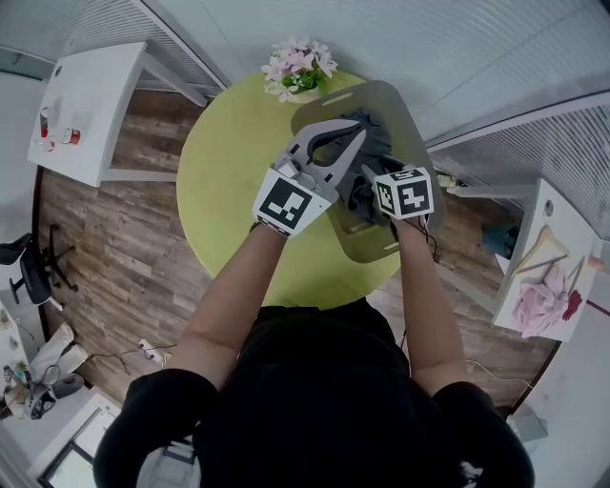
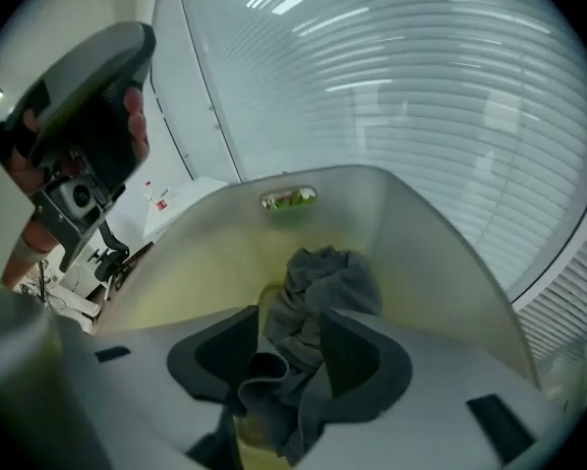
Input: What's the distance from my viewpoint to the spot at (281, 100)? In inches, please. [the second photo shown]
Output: Looks like 13.5 inches.
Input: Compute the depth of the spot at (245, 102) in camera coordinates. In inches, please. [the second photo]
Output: Close to 16.7 inches.
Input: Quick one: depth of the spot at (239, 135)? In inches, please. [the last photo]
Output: It's about 22.8 inches away.
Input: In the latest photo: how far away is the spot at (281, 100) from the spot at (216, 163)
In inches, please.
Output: 29.1 inches
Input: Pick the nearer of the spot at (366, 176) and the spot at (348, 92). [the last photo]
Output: The spot at (366, 176) is closer to the camera.
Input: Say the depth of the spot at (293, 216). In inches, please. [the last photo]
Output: I'd say 9.3 inches.
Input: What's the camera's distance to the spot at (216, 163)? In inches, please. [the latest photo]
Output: 35.2 inches from the camera.
